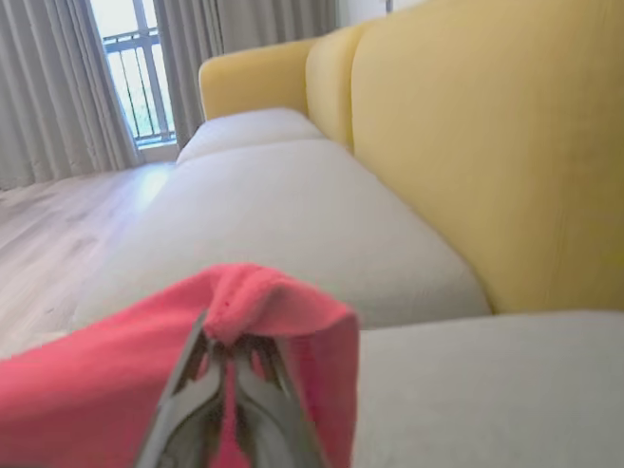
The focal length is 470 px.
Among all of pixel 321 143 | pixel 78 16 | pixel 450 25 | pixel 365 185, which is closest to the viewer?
pixel 450 25

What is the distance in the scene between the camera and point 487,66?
63.7 centimetres

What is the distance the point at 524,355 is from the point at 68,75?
373.5 cm

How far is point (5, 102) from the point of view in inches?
129.74

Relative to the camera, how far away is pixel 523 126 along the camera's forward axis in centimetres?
56.2

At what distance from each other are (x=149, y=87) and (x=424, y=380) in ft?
12.166

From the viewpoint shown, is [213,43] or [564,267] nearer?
[564,267]

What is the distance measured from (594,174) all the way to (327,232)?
1.085ft

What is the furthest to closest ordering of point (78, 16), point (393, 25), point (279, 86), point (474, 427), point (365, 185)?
point (78, 16)
point (279, 86)
point (393, 25)
point (365, 185)
point (474, 427)

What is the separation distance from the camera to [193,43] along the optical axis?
3.376 m

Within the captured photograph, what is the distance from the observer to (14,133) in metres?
3.363

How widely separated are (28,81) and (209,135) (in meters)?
2.208

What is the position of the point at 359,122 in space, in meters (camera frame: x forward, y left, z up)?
(1.465, -0.131, 0.322)

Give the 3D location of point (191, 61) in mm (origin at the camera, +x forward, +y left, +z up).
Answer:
(3408, 871, 1244)

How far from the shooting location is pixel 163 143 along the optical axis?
142.32 inches

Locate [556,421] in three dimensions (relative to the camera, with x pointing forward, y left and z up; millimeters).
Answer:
(314, -153, -119)

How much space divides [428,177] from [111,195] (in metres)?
2.331

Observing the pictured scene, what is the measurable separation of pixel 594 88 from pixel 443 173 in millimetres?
303

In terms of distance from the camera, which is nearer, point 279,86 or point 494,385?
point 494,385

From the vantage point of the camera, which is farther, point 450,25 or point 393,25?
point 393,25

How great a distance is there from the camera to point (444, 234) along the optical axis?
2.565 feet

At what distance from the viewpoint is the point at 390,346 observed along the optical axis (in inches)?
16.34

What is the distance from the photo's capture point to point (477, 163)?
67.0 cm
